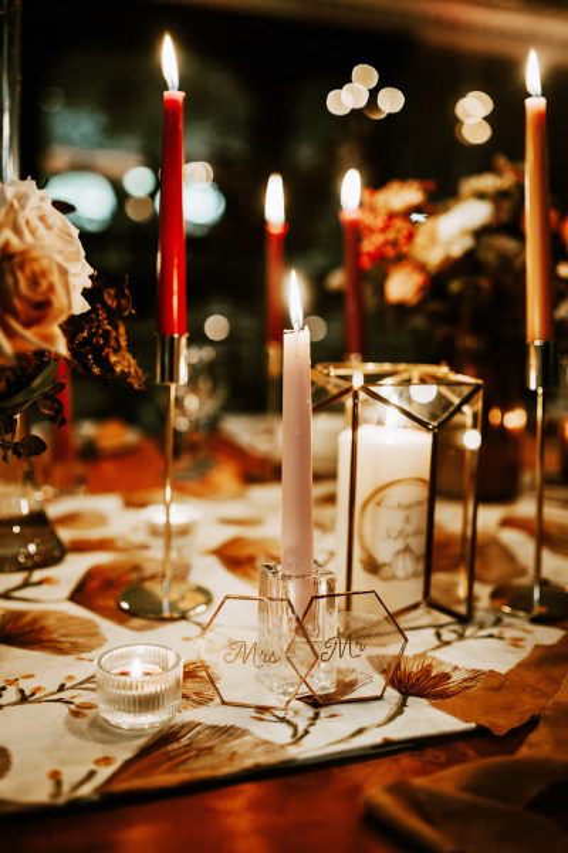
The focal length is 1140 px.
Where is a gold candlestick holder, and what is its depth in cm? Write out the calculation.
Pixel: (169, 567)
Endpoints: (164, 619), (172, 334)
Size in pixels = √((172 - 164)² + (619 - 334)²) = 285 px
Actual size ≈ 25.1 cm
Depth = focal length × actual size / size in pixels = 1140 × 25.1 / 285 = 100.4 cm
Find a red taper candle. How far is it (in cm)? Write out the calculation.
Pixel: (172, 206)
Endpoints: (166, 36), (172, 334)
Size in pixels = √((172 - 166)² + (334 - 36)²) = 298 px
Actual size ≈ 24.8 cm
Depth = focal length × actual size / size in pixels = 1140 × 24.8 / 298 = 94.9 cm
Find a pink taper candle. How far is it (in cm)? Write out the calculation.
Pixel: (298, 444)
Endpoints: (293, 270), (298, 572)
Size in pixels = √((298 - 293)² + (572 - 270)²) = 302 px
Actual size ≈ 22.2 cm
Depth = focal length × actual size / size in pixels = 1140 × 22.2 / 302 = 83.8 cm
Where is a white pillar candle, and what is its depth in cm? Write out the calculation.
Pixel: (385, 511)
Endpoints: (384, 425), (389, 609)
Size in pixels = √((389 - 384)² + (609 - 425)²) = 184 px
Actual size ≈ 15.6 cm
Depth = focal length × actual size / size in pixels = 1140 × 15.6 / 184 = 96.7 cm
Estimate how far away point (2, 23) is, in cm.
113.7
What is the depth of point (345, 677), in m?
0.868
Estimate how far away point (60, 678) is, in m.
0.870
